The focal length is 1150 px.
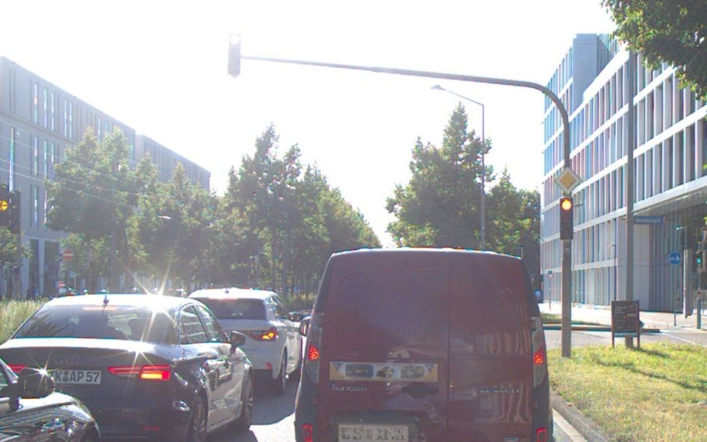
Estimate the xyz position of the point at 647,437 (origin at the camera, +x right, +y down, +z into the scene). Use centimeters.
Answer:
(279, 196, 1064)

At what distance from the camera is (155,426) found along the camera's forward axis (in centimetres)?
902

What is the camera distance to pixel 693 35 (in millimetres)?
12991

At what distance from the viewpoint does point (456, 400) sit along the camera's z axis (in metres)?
7.24

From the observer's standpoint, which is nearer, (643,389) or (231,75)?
(643,389)

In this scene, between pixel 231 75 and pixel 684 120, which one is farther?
pixel 684 120

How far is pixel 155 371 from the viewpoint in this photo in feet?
29.8

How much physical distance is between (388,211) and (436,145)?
494 centimetres

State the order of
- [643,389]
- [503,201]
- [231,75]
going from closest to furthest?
[643,389]
[231,75]
[503,201]

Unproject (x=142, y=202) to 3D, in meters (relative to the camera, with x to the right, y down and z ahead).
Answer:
(-14.64, -1.18, 81.50)

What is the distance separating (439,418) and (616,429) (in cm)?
462

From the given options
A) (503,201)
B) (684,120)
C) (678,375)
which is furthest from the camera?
(503,201)

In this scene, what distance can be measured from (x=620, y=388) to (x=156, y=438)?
844 centimetres

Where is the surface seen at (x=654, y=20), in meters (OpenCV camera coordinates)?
(3.92, -2.50, 14.85)

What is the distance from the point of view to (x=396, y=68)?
23.8 meters

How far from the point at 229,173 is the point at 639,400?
190ft

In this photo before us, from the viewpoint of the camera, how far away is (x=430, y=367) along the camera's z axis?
740 centimetres

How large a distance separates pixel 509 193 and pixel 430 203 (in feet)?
15.4

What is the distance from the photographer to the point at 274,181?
2708 inches

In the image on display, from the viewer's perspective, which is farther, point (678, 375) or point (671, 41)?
point (678, 375)

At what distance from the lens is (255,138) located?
70.1 m

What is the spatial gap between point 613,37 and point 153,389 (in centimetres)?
884

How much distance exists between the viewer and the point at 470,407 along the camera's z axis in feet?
24.1
